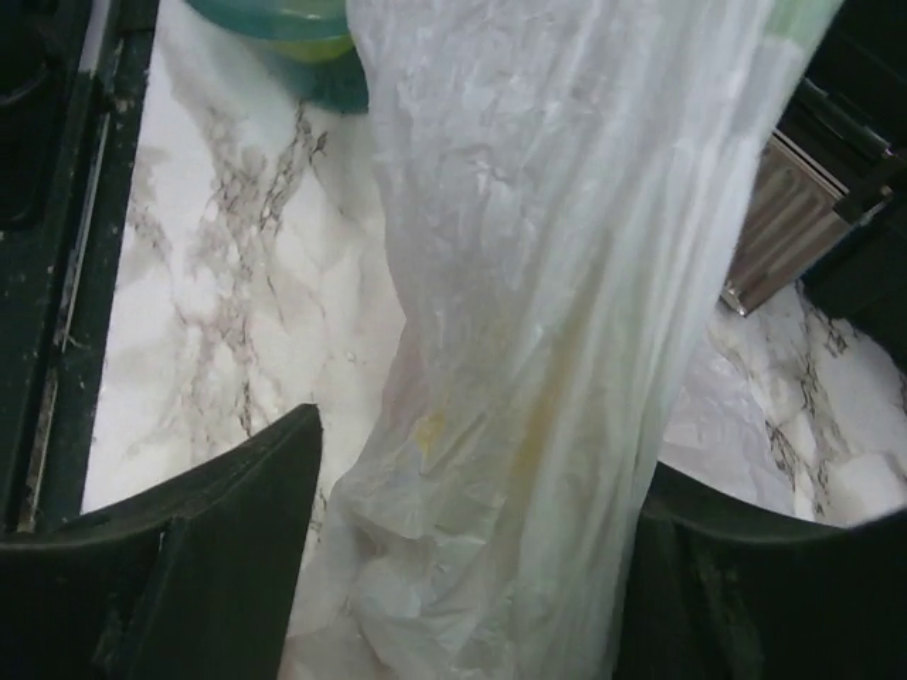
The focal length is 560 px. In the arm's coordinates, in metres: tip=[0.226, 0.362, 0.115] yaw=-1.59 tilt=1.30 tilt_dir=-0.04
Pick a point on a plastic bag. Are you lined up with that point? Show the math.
Plastic bag: pixel (505, 510)
Spot straight below the gripper: (431, 485)
Offset right in the picture ≈ 0.013 m
Offset up in the picture ≈ -0.030 m
Picture right, in the arm's axes = (cos(yaw), sin(yaw)) = (cos(-1.59), sin(-1.59)) = (-0.019, -1.000)
Picture up, in the arm's axes = (-sin(yaw), cos(yaw)) = (1.000, -0.019)
Move = offset right × picture right + offset up × picture up = 0.013 × (-0.019, -1.000) + (-0.030) × (1.000, -0.019) = (-0.030, -0.012) m
Goal = tip + move = (0.226, 0.362) + (-0.030, -0.012) = (0.196, 0.350) m
Length of the move = √((-0.030)² + (-0.012)²) = 0.032 m
Lined up (within 0.02 m)? 0.032 ≥ 0.02, so no
